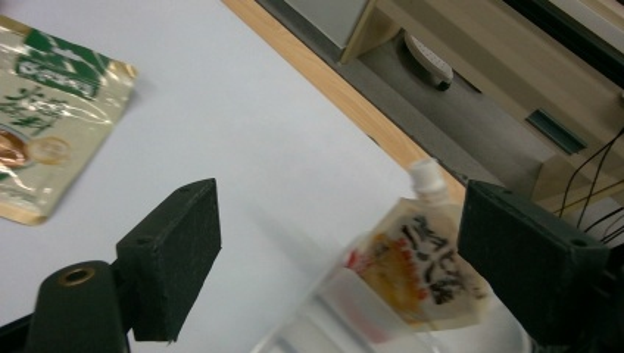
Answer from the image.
greater camera distance (the spot at pixel [431, 322], the spot at pixel [582, 118]): spot at pixel [582, 118]
greater camera distance (the spot at pixel [378, 75], the spot at pixel [484, 36]): spot at pixel [378, 75]
greater camera distance (the spot at pixel [352, 202], the spot at pixel [621, 111]): spot at pixel [621, 111]
3D distance between the spot at pixel [328, 287] and the spot at pixel [352, 202] (cm): 10.5
